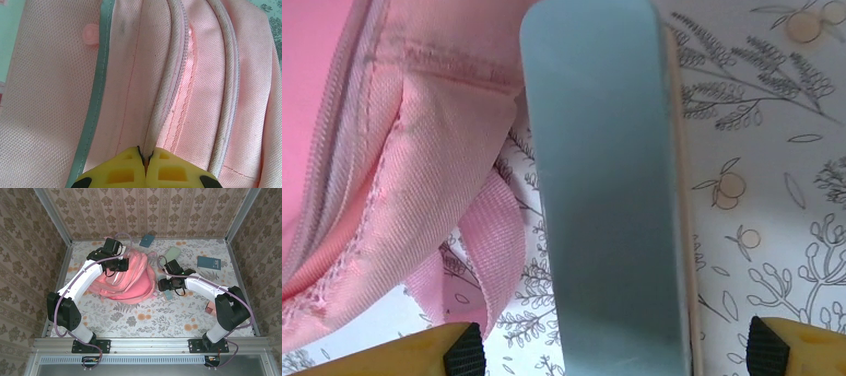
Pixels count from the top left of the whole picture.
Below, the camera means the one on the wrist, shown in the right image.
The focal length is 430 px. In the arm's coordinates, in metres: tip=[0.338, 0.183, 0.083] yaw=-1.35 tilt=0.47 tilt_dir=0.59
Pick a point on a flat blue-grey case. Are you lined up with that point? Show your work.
Flat blue-grey case: pixel (605, 167)
Spot straight below the gripper: (621, 326)
Offset right in the image: about -0.003 m
Offset up in the image: about 0.039 m
Image right, in the arm's axes = (cos(yaw), sin(yaw)) = (cos(-1.35), sin(-1.35)) = (0.219, -0.976)
Image up, in the arm's axes = (-sin(yaw), cos(yaw)) = (0.976, 0.219)
Move = offset right * image right + offset up * image up = -0.003 * (0.219, -0.976) + 0.039 * (0.976, 0.219) = (0.037, 0.011) m
New position = tip + move = (0.338, 0.183) + (0.037, 0.011) = (0.375, 0.194) m
Length of the move = sqrt(0.037^2 + 0.011^2) = 0.039 m
Lined up (within 0.02 m)? 0.039 >= 0.02, so no
